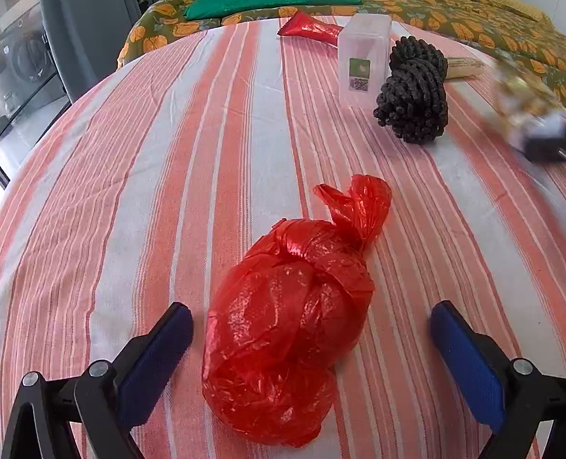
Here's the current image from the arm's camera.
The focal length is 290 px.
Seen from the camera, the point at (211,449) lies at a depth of 8.2 centimeters.
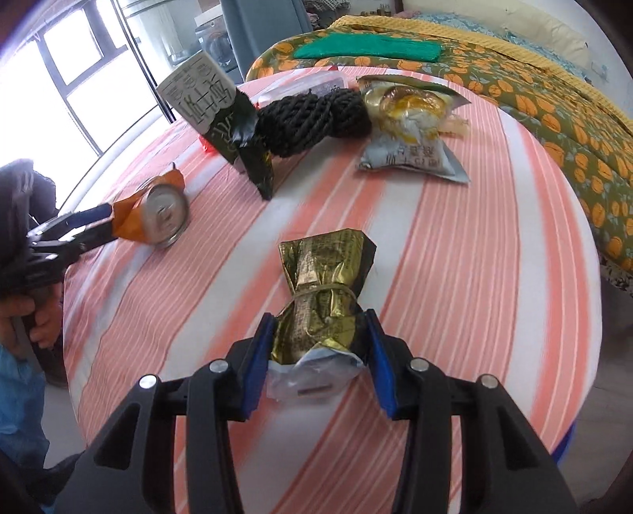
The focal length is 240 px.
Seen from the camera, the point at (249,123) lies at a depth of 15.8 centimeters.
